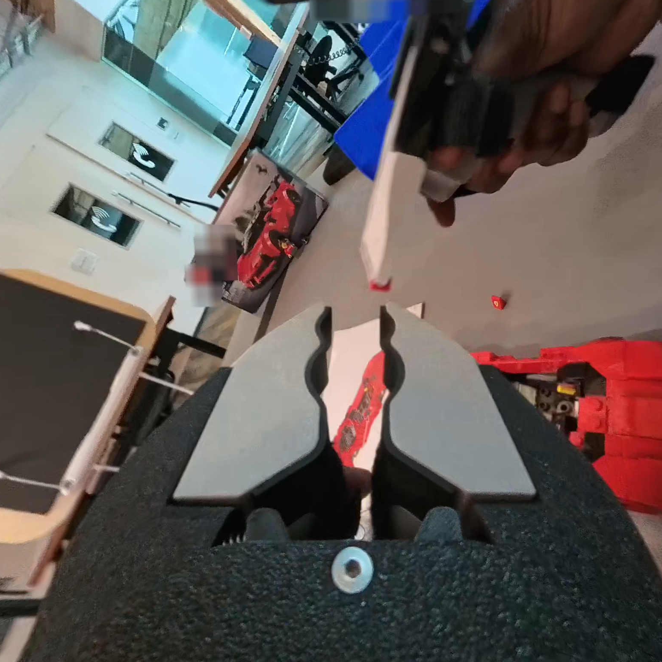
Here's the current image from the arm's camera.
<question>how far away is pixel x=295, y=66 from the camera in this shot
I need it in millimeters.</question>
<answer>2563</answer>
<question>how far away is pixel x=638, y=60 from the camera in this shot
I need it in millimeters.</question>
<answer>142</answer>
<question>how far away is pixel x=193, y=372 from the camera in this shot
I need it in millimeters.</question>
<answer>4099</answer>
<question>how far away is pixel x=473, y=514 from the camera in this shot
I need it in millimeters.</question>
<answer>60</answer>
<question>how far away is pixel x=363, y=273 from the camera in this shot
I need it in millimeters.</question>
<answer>408</answer>
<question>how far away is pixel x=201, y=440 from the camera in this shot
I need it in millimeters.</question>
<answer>76</answer>
